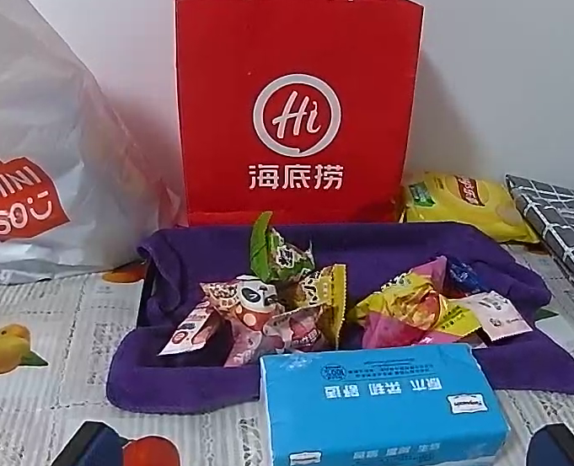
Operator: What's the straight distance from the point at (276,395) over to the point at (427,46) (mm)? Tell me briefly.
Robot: Straight-line distance, the point at (276,395) to the point at (427,46): 472 mm.
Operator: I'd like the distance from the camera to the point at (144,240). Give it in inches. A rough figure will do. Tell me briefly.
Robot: Relative to the camera, the point at (144,240) sits at a depth of 20 in.
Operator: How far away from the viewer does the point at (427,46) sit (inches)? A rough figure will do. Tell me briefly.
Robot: The z-distance from the camera to the point at (427,46) is 23 in.
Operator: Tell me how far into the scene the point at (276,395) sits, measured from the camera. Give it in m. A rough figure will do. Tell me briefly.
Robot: From the viewpoint of this photo, the point at (276,395) is 0.31 m away.
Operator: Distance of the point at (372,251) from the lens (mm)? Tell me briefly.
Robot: The point at (372,251) appears at a camera distance of 551 mm.
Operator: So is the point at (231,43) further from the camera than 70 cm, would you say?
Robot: No
